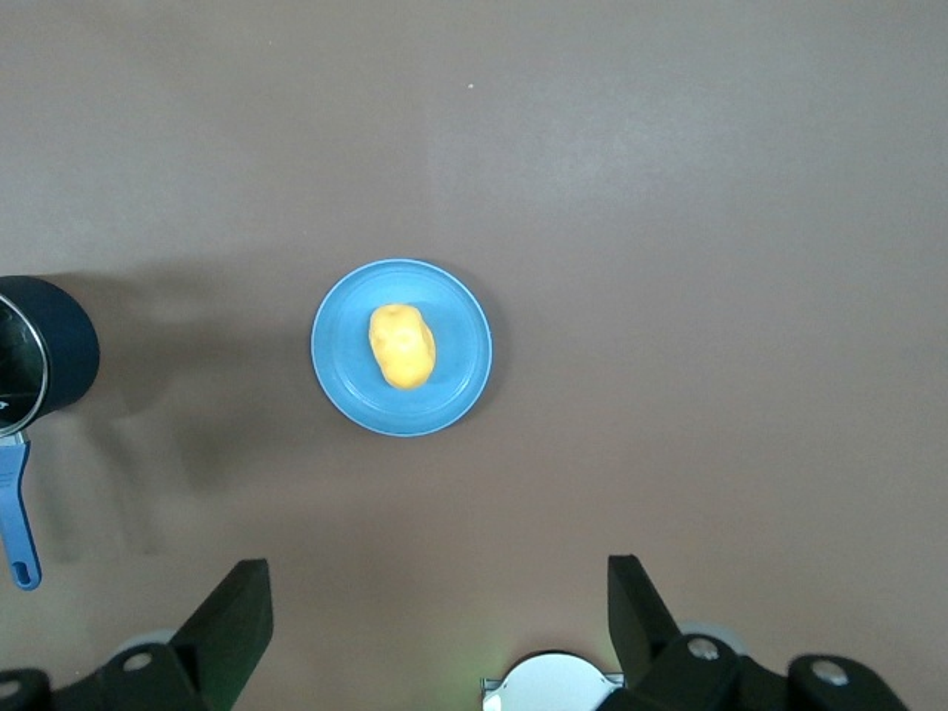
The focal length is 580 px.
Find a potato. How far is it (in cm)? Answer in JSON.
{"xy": [400, 345], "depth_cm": 57.4}
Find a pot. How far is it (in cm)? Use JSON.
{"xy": [55, 348], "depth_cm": 58.8}
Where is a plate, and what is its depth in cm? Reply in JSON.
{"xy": [458, 379], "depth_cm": 63.3}
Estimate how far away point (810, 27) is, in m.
0.550
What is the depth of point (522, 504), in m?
0.678
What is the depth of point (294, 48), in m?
0.575
